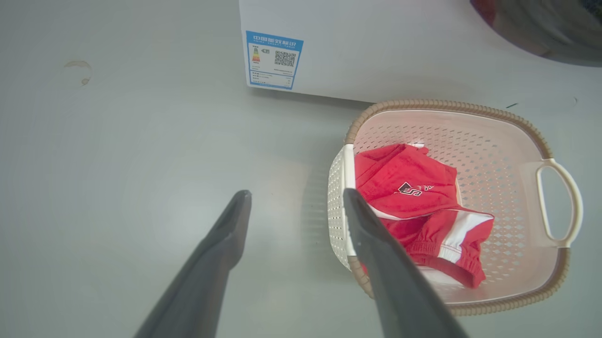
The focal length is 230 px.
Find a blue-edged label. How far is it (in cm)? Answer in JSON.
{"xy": [273, 50], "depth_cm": 28.7}
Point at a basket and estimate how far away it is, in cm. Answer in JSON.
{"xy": [477, 137], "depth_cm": 33.7}
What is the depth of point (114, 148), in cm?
34.8
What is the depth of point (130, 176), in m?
0.344
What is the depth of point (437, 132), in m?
0.332
